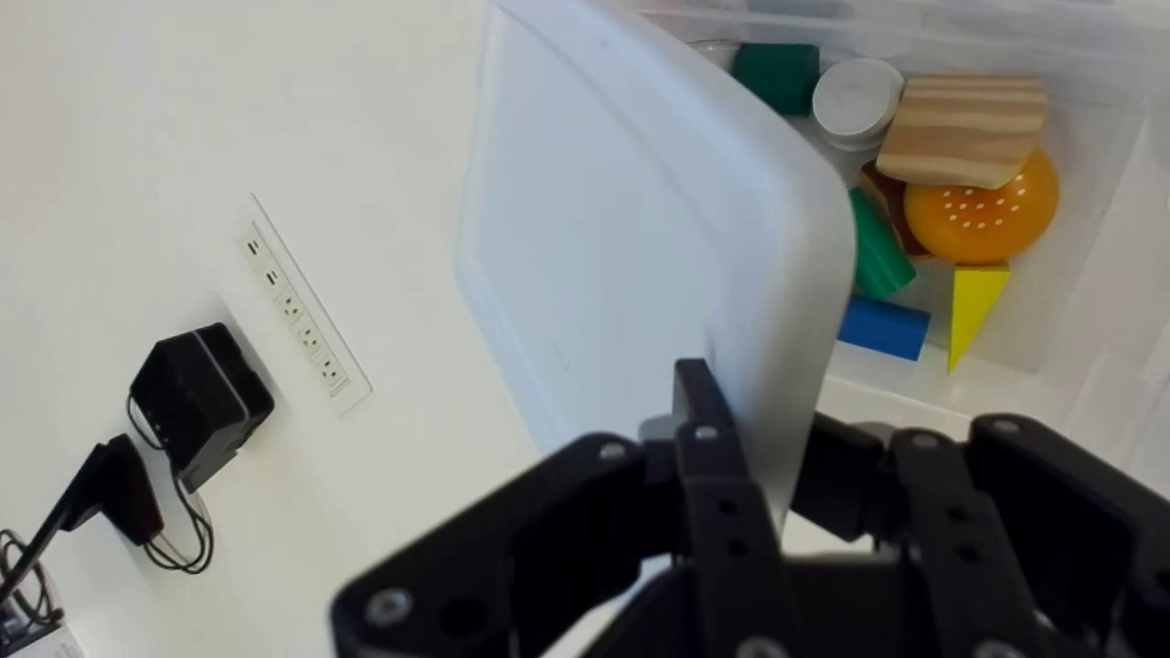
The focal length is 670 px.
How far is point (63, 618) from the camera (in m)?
1.301
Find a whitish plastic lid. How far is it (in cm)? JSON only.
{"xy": [859, 88], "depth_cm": 35.6}
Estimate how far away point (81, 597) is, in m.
1.217
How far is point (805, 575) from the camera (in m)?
0.093
